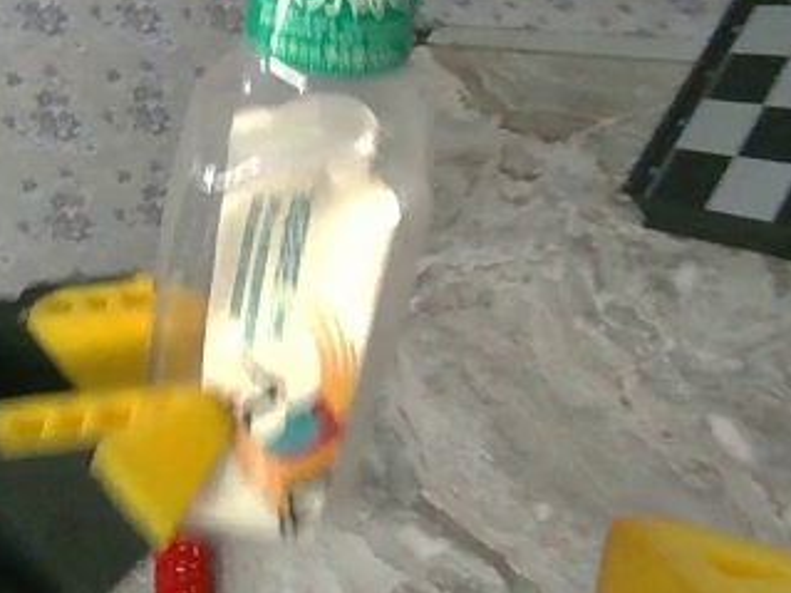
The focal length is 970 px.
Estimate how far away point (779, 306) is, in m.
0.557
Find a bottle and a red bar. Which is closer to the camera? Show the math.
Bottle: at (296, 209), depth ~ 23.9 cm
Red bar: at (187, 564), depth ~ 68.5 cm
Compare the depths: 23.9 < 68.5
Closer to the camera: bottle
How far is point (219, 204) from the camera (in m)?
0.242
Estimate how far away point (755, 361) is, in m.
0.548
